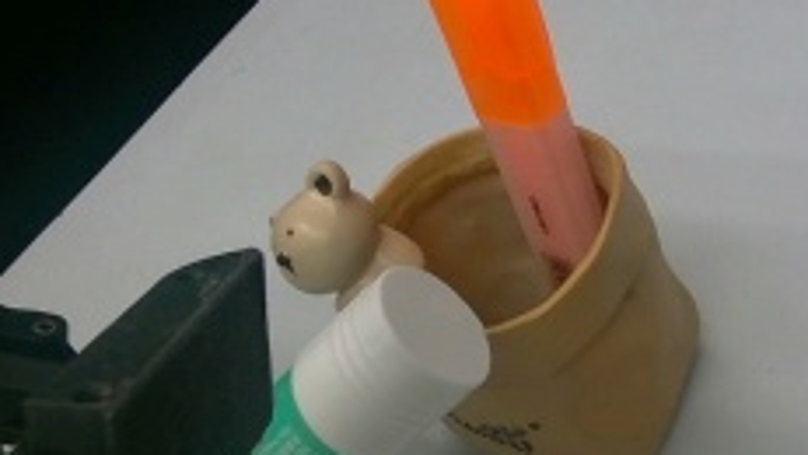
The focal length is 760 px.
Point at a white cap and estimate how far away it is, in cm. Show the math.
Pixel: (397, 362)
Opposite edges: (321, 437), (460, 298)
Apparent span = √((460 - 321)² + (437 - 298)²) = 197 px
Real span ≈ 3.3 cm
Depth = focal length × real span / apparent span = 760 × 3.3 / 197 = 12.7 cm
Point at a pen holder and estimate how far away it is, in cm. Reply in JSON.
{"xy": [571, 411], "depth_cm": 17.7}
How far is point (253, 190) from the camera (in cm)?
40.1
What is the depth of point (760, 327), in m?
0.22
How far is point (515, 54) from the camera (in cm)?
16.4
